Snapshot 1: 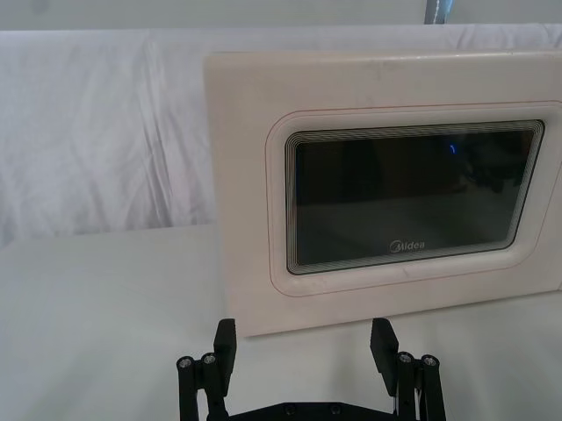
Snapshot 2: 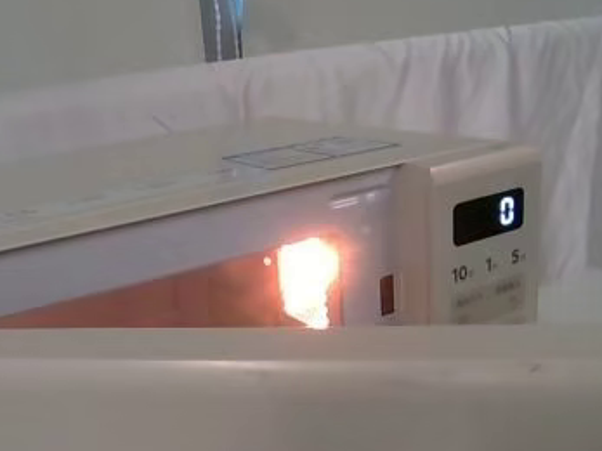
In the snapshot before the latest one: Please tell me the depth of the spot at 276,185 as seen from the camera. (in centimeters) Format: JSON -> {"result_cm": 26.5}
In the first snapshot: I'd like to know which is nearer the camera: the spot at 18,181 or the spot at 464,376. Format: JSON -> {"result": "spot at 464,376"}
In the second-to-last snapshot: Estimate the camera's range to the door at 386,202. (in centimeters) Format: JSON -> {"result_cm": 30.0}
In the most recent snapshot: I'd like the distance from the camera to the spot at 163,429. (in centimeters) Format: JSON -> {"result_cm": 16.5}
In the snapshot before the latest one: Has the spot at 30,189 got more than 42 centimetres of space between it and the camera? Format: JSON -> {"result": true}
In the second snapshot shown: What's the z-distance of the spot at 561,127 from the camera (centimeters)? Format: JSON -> {"result_cm": 92.4}
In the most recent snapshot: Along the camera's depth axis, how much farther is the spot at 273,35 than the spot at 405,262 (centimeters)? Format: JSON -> {"result_cm": 60.5}
